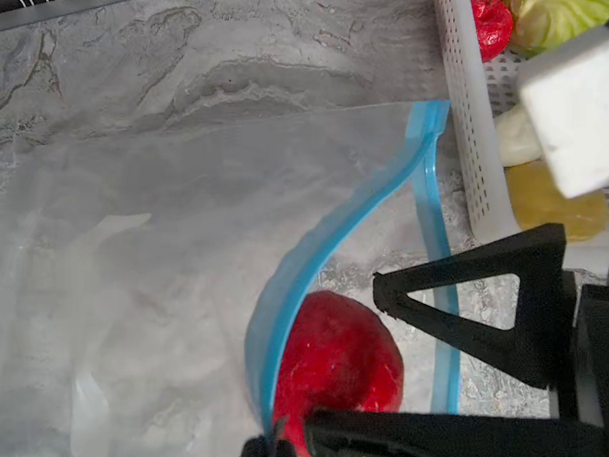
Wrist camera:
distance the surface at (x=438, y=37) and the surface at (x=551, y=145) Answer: 0.420 meters
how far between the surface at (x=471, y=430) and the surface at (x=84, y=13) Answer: 0.482 meters
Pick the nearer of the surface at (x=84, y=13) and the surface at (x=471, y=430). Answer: the surface at (x=471, y=430)
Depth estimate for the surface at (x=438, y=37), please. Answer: 0.473 meters
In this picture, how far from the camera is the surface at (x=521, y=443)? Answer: 0.105 meters
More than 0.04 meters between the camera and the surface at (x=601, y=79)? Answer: yes
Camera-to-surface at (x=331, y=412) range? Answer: 0.137 meters
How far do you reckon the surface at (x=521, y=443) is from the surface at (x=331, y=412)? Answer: 0.053 meters
